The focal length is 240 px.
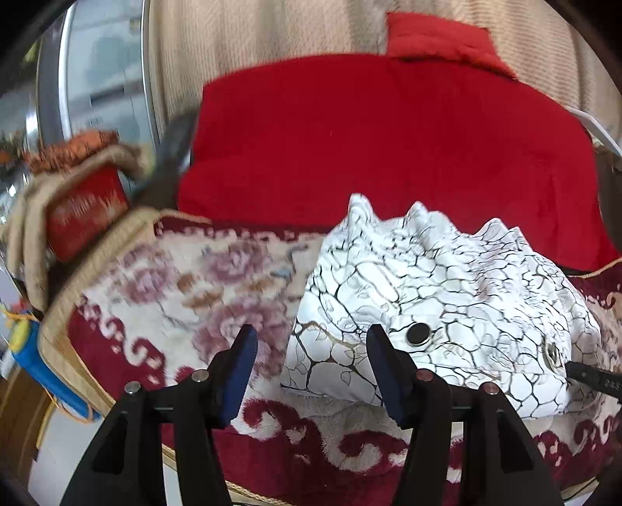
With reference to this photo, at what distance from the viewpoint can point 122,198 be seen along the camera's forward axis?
1.700 ft

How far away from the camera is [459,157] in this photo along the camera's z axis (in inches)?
15.62

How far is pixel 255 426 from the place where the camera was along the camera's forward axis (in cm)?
19.1

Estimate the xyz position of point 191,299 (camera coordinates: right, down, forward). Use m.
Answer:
(-0.187, 0.051, 0.340)

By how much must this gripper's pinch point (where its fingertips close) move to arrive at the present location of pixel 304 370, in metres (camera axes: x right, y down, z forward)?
(-0.005, 0.064, 0.083)

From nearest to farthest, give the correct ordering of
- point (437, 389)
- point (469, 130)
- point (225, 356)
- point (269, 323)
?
point (437, 389) → point (225, 356) → point (269, 323) → point (469, 130)

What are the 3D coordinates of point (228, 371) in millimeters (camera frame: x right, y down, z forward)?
(-30, 39, 79)

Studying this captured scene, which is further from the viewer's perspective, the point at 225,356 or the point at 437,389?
the point at 225,356

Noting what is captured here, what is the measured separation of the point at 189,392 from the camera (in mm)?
65

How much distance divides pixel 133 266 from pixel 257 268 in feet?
1.049

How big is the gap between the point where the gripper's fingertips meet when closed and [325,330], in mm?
106

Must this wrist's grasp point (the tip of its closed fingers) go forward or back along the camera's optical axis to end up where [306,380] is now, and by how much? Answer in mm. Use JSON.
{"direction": "forward", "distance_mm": 79}

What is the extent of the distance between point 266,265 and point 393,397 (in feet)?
1.113

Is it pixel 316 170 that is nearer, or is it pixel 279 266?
pixel 279 266

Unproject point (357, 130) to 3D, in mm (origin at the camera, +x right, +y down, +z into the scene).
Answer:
(110, -312, 472)

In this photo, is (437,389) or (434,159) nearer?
(437,389)

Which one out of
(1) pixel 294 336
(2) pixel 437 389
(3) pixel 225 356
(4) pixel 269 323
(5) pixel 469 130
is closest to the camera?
(2) pixel 437 389

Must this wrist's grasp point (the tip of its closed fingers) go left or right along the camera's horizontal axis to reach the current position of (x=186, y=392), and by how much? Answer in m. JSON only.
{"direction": "left", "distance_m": 0.041}

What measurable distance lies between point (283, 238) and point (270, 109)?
1.269 ft

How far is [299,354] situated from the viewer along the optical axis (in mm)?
225

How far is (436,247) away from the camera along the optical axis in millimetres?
279

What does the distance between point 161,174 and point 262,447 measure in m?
0.892

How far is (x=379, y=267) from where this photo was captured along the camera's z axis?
0.936 ft

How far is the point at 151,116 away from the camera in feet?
2.487

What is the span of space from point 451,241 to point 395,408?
0.275 metres

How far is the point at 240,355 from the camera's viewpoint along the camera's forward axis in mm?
90

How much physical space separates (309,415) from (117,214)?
698 millimetres
